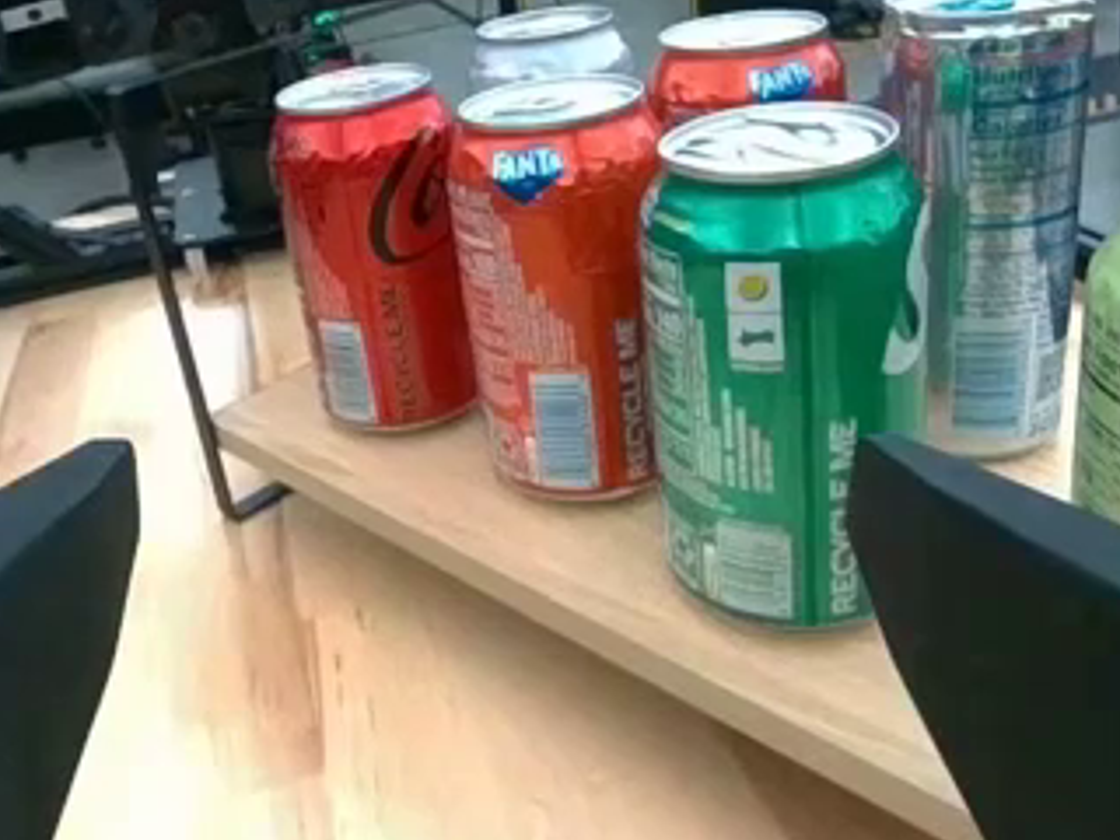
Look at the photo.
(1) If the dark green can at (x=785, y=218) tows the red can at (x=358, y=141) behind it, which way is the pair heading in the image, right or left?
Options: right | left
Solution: right
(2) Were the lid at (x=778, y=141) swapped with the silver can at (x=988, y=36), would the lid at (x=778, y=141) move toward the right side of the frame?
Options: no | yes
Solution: yes
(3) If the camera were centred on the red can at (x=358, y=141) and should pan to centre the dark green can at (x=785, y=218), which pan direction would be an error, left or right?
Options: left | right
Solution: left
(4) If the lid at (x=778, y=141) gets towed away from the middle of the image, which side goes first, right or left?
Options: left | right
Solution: right
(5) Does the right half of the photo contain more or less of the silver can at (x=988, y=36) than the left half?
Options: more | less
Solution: more
